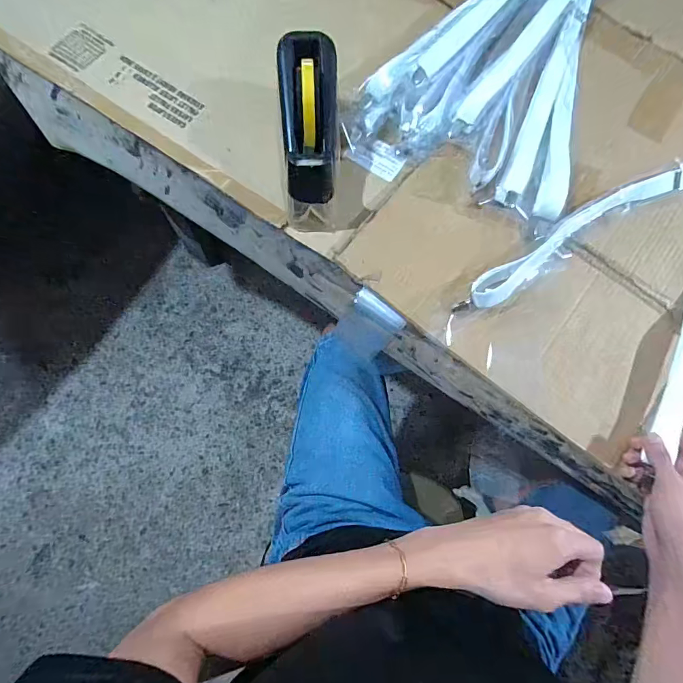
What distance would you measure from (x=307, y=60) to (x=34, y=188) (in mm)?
948

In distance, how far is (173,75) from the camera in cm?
57.8

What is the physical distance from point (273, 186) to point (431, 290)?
0.815ft

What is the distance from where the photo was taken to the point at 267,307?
4.343 ft

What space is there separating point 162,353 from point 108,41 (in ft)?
2.787

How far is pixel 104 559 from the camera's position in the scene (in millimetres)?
1088

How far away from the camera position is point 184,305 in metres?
1.310

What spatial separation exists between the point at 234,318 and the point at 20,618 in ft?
3.045

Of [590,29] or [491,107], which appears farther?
[590,29]

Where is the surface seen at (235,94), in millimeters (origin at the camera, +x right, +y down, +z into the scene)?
(-147, -342, 569)

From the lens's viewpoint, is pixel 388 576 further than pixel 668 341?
No

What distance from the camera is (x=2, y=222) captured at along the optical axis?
106.5cm

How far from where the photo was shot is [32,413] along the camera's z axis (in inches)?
47.09

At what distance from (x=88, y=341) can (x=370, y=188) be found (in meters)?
1.086

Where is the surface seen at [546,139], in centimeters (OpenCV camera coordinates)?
(27.4, -27.0, 55.0)

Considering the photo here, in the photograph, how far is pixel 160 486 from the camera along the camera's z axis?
115.8 centimetres

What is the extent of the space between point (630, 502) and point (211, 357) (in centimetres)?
107.9

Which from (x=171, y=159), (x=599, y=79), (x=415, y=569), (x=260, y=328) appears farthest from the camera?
(x=260, y=328)

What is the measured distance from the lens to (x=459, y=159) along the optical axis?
53.0 cm

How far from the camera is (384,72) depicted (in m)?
0.529

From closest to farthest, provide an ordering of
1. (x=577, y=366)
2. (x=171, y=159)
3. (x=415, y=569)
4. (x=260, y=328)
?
(x=415, y=569) < (x=577, y=366) < (x=171, y=159) < (x=260, y=328)

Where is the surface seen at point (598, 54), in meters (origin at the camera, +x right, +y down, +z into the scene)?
(0.374, -0.418, 0.599)

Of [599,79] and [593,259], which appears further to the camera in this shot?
[599,79]
